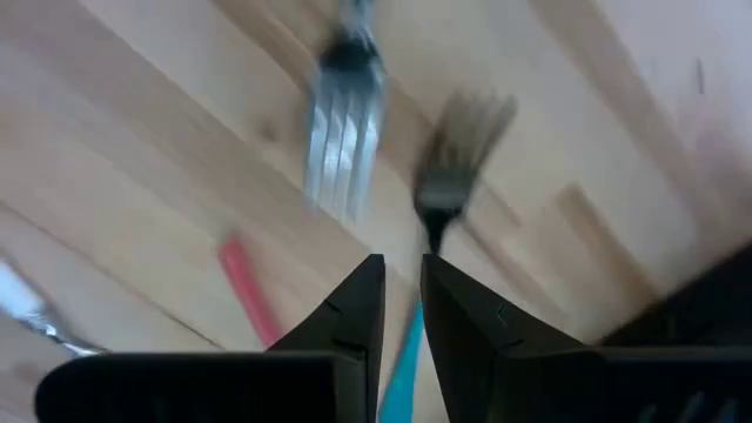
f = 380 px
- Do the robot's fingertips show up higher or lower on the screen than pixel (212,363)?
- Higher.
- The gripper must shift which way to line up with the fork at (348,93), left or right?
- Left.
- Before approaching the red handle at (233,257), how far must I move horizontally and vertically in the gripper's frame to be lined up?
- 7.4 cm to the left and 2.5 cm down.
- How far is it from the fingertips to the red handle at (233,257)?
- 9.7 cm.
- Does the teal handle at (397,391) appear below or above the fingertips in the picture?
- Below.
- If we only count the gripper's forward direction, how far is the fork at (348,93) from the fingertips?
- 5.4 cm.
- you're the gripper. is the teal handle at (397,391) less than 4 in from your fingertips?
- Nope.
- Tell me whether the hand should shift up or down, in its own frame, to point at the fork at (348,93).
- Up.
